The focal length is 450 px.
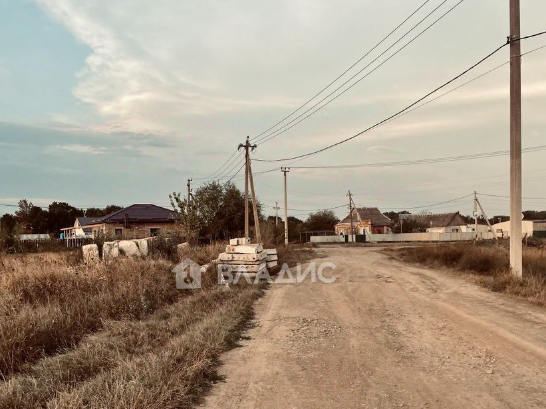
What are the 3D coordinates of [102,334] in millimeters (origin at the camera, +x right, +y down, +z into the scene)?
(-2558, 1964, 6646)

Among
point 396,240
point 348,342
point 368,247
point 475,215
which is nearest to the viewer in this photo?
point 348,342

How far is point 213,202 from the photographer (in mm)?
39954

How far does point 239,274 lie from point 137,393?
34.5 feet

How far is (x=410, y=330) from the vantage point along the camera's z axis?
7.49 m

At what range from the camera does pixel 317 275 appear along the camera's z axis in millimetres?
15596

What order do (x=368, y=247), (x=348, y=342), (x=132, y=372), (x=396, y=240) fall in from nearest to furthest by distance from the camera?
(x=132, y=372), (x=348, y=342), (x=368, y=247), (x=396, y=240)

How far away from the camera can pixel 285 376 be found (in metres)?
5.26

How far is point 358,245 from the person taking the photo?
4278 cm

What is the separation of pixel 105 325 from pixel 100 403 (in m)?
3.54

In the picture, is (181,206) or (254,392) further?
(181,206)

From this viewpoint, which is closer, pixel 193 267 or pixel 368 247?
pixel 193 267

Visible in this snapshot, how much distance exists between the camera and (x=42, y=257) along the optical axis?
52.0ft

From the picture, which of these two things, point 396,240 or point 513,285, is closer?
point 513,285

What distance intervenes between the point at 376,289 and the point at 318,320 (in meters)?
4.12

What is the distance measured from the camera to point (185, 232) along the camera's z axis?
27.6 m

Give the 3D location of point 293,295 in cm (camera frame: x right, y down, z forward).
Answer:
(51, 230, 1133)

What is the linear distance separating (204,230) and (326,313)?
29.0 meters

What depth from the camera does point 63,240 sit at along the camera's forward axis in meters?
42.7

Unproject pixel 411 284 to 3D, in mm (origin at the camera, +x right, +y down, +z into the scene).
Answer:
(3903, 2275, 12935)

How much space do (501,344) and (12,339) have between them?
6605mm

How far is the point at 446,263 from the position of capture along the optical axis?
17.9 meters

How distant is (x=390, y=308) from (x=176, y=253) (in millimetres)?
11839
